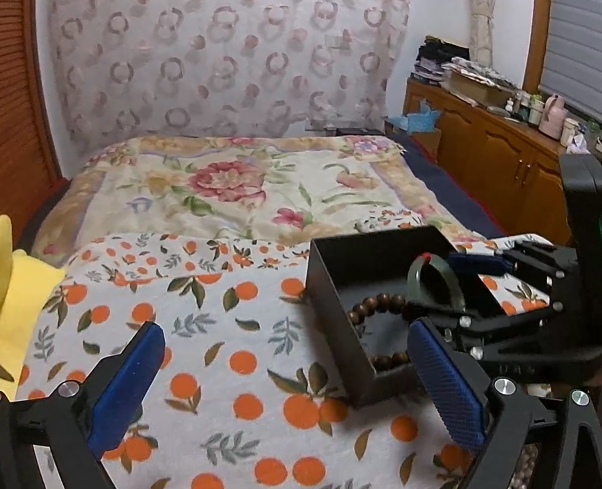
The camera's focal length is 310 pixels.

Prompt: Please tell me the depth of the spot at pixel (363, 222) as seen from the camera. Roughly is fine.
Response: 33 inches

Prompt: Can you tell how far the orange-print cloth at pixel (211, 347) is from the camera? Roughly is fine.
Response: 9 inches

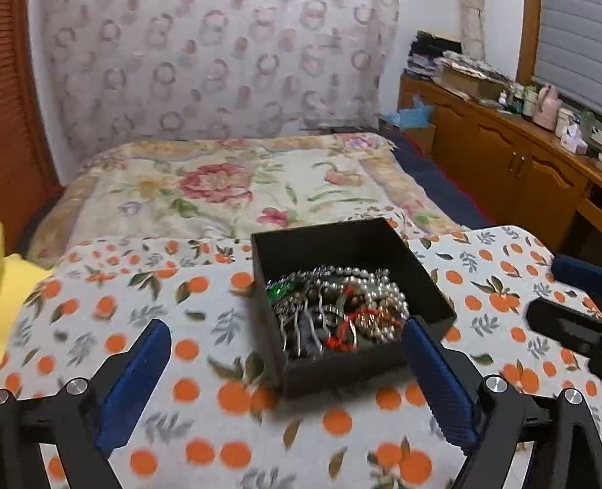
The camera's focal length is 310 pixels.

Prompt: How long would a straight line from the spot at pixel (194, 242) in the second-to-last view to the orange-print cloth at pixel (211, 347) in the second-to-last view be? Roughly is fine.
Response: 16 inches

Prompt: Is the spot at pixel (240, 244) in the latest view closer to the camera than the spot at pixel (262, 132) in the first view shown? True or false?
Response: true

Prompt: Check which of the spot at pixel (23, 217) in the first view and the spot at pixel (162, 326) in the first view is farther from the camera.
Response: the spot at pixel (23, 217) in the first view

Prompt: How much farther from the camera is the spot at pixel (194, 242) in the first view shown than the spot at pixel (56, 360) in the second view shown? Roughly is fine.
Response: 16 inches

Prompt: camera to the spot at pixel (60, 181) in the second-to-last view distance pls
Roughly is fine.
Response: 34 inches

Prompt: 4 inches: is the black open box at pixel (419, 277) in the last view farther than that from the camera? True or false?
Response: true

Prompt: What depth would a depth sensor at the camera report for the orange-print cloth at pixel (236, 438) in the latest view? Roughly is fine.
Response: 7 inches

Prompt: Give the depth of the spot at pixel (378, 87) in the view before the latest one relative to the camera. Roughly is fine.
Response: 74 inches

